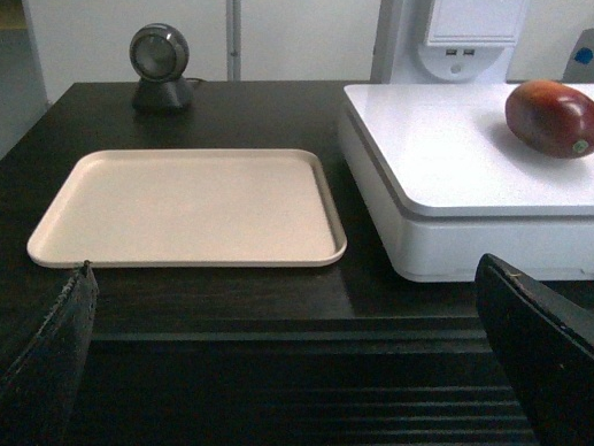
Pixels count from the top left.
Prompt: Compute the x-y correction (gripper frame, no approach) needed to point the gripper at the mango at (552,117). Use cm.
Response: 25.5 cm right, 8.1 cm down

